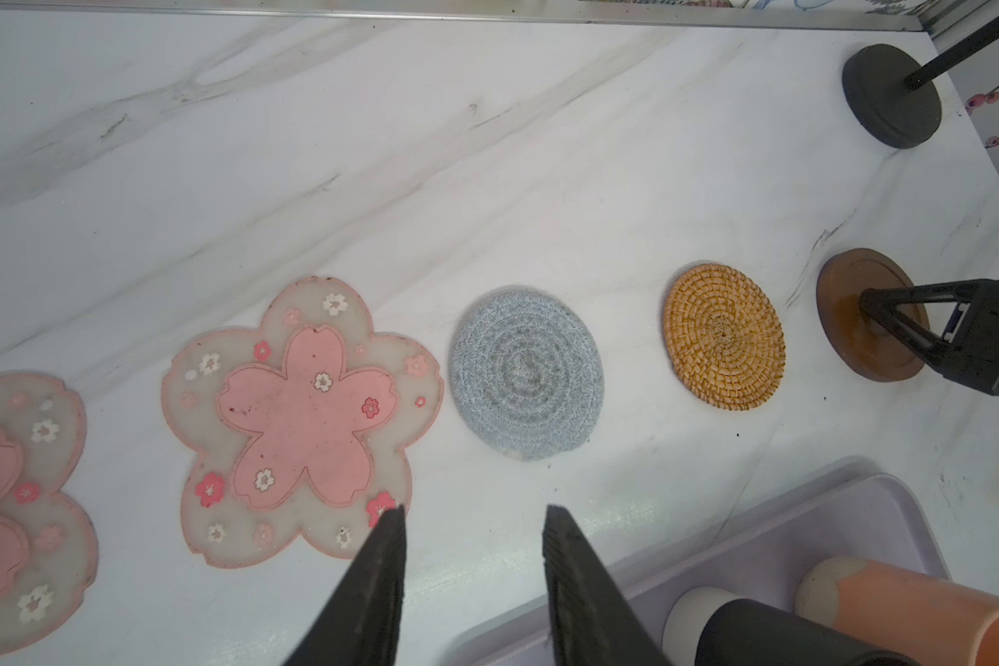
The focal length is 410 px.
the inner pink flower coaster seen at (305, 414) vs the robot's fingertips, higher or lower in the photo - higher
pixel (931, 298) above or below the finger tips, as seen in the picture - above
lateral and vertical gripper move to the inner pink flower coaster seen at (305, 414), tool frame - left: 10.0 cm, down: 7.3 cm
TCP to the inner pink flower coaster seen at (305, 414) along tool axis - 12.2 cm
